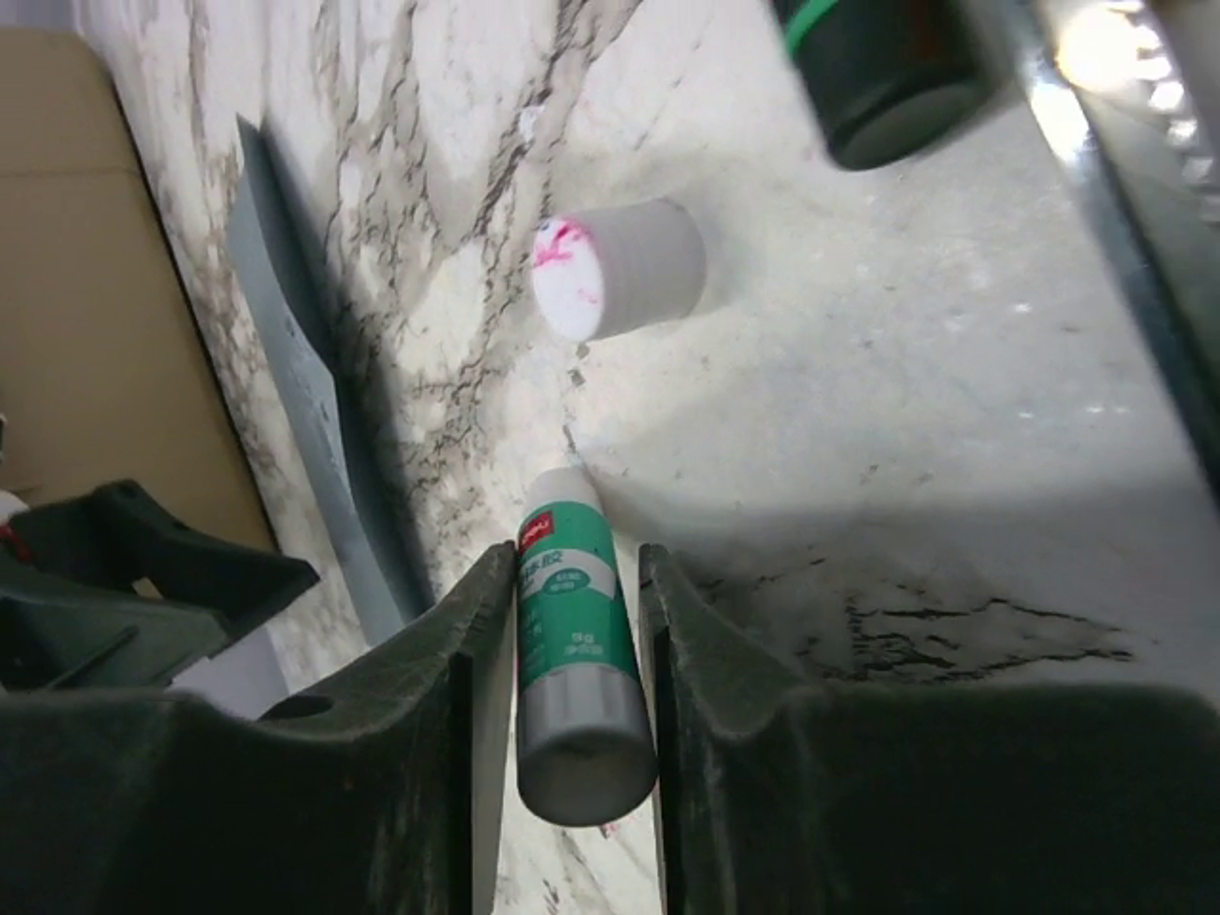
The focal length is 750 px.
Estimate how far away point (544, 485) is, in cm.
16.2
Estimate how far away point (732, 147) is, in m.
0.108
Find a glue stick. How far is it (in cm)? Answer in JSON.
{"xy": [574, 658], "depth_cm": 10.9}
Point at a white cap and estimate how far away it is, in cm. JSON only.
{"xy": [620, 273], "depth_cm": 11.0}
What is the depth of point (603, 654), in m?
0.110
